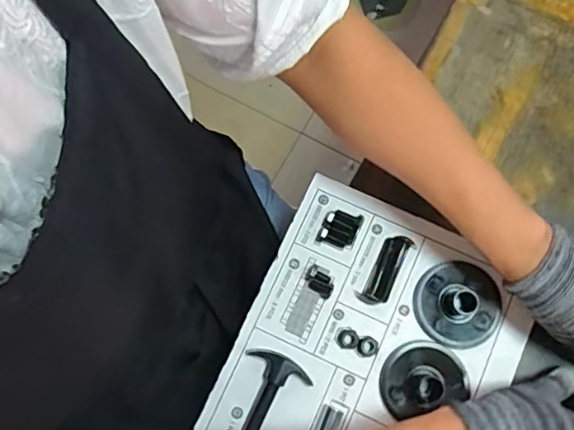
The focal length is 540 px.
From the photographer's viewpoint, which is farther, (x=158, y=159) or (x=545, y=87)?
(x=545, y=87)

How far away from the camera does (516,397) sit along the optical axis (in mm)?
393

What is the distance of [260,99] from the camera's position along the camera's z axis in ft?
4.132

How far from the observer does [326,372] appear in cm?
45.4

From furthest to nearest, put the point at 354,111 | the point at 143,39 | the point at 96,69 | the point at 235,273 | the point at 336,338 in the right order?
the point at 235,273 > the point at 336,338 > the point at 354,111 > the point at 143,39 > the point at 96,69

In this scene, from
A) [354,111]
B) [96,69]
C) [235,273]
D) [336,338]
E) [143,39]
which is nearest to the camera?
[96,69]

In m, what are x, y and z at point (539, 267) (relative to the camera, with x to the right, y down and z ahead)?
(0.190, 0.039, 0.402)

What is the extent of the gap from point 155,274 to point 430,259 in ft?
0.813

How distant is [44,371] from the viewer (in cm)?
28.0

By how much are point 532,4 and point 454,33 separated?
85 millimetres

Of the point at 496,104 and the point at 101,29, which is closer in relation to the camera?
the point at 101,29

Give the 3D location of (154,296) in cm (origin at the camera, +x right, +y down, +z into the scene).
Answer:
(-8.5, 5.2, 34.4)

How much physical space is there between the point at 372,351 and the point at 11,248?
0.307 meters

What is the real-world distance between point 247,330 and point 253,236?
105 mm

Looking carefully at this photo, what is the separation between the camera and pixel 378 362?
457 millimetres

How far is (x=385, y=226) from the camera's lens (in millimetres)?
481

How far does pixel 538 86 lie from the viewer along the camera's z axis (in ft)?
1.692

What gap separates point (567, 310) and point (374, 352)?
0.152m

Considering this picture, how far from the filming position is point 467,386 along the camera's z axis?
1.477ft

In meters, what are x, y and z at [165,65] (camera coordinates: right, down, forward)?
(-0.073, -0.090, 0.322)

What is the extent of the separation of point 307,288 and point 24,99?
300 mm

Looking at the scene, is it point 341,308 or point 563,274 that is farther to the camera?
point 341,308

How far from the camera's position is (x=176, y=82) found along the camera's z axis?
1.110 feet
